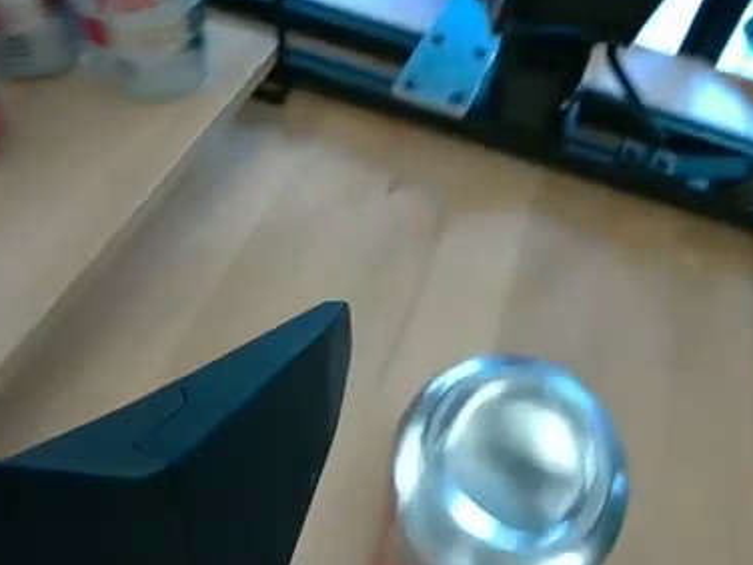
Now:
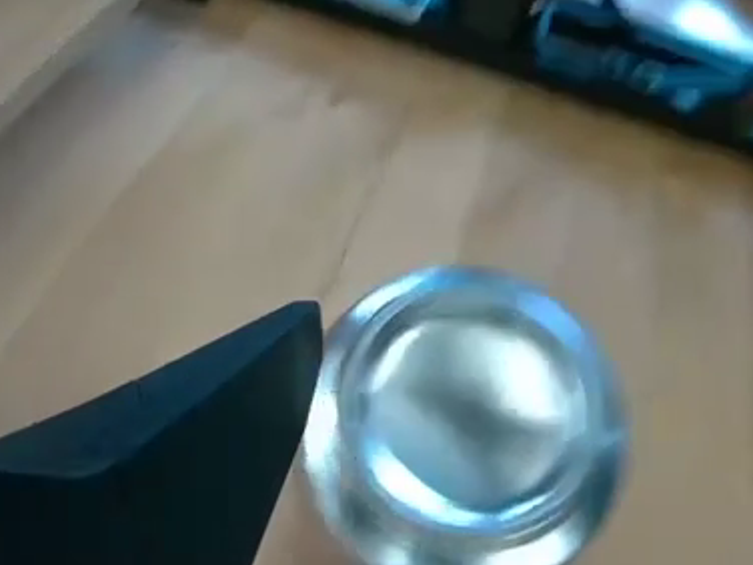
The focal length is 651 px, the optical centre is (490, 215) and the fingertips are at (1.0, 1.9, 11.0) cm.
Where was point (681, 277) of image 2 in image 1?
[693, 343]
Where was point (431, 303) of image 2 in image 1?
[488, 384]
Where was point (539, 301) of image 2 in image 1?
[564, 382]
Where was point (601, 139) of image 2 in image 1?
[624, 218]
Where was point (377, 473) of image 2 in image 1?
[450, 506]
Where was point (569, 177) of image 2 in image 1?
[596, 253]
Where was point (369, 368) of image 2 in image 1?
[444, 431]
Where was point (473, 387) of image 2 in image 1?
[518, 446]
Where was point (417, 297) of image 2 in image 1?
[477, 379]
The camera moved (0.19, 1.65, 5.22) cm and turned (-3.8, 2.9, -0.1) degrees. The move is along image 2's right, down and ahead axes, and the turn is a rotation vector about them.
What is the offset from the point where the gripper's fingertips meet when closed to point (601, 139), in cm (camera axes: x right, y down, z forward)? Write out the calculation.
Same point in image 1: (624, 218)
Lens distortion: small
Without the rotation = (624, 218) rotated by (3.8, -2.9, 0.1) degrees = (590, 175)
Disparity in y = 175 − 139 = 36 px
Pixels from centre = 175 − 215 = -40 px
Depth = (focal length × move down − pixels from centre × move ahead) / disparity = (651 × 1.65 − (-40) × 5.22) / 36 = (1074.15 − (-208.8)) / 36 = 1282.95 / 36 = 35.6 cm
Right of the camera = (x − centre x) × depth / focal length = (601 − 490) × 35.6 / 651 = 6.1 cm
Down from the camera = (y − centre y) × depth / focal length = (139 − 215) × 35.6 / 651 = -4.2 cm
From the fingertips = (right, down, depth) − fingertips = (6.1, -4.2, 35.6) − (1.0, 1.9, 11.0) = (5.1, -6.1, 24.6) cm
Between the fingers? no
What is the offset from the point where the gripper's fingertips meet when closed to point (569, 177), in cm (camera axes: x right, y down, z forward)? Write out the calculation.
Same point in image 1: (596, 253)
Lens distortion: small
Without the rotation = (596, 253) rotated by (3.8, -2.9, 0.1) degrees = (562, 210)
Disparity in y = 210 − 177 = 33 px
Pixels from centre = 210 − 215 = -5 px
Depth = (focal length × move down − pixels from centre × move ahead) / disparity = (651 × 1.65 − (-5) × 5.22) / 33 = (1074.15 − (-26.1)) / 33 = 1100.25 / 33 = 33.3 cm
Right of the camera = (x − centre x) × depth / focal length = (569 − 490) × 33.3 / 651 = 4.0 cm
Down from the camera = (y − centre y) × depth / focal length = (177 − 215) × 33.3 / 651 = -1.9 cm
From the fingertips = (right, down, depth) − fingertips = (4.0, -1.9, 33.3) − (1.0, 1.9, 11.0) = (3.0, -3.8, 22.3) cm
Between the fingers? no
